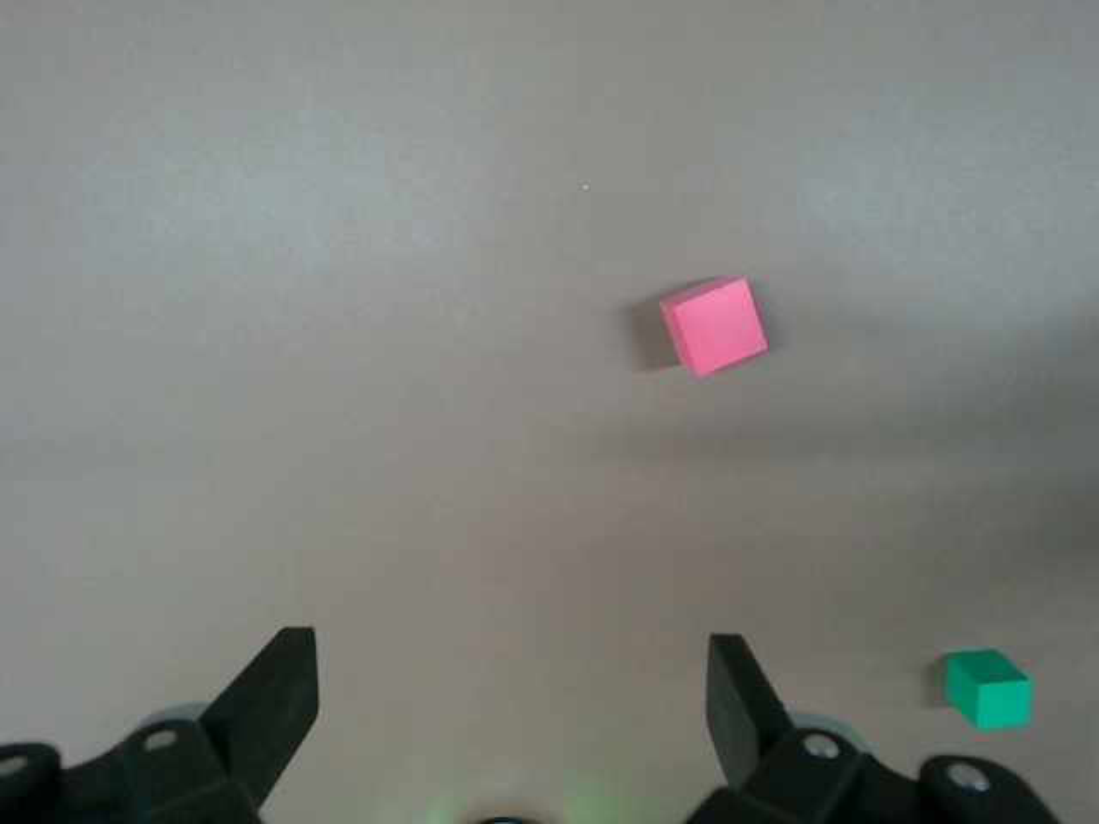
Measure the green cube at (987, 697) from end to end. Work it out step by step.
Real size ≈ 7.4 cm
Edge pixels: (987, 649), (987, 728)
Size in the image = 728 − 649 = 79 px
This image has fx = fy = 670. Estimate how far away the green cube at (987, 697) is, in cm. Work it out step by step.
Distance = focal length × real size ÷ size in the image = 670 × 7.4 ÷ 79 = 62.8 cm
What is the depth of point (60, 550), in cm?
61.0
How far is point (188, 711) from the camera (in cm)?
65.0
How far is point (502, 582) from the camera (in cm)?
62.8
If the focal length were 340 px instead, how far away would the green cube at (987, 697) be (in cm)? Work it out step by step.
Distance = focal length × real size ÷ size in the image = 340 × 7.4 ÷ 79 = 31.8 cm
